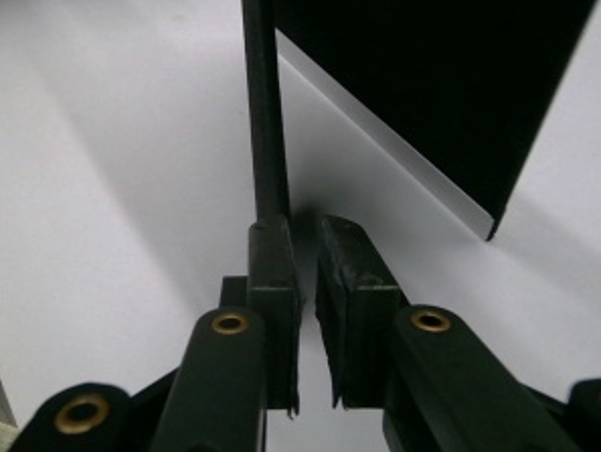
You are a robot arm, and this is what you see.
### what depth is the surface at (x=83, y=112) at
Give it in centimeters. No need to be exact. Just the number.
23

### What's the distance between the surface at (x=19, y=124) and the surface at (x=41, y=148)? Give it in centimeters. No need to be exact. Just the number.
3

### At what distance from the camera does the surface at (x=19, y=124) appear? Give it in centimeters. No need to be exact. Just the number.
23

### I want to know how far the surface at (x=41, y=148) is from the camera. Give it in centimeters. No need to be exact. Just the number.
22

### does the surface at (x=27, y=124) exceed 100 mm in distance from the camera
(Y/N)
Y

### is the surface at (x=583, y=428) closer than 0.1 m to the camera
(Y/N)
Y

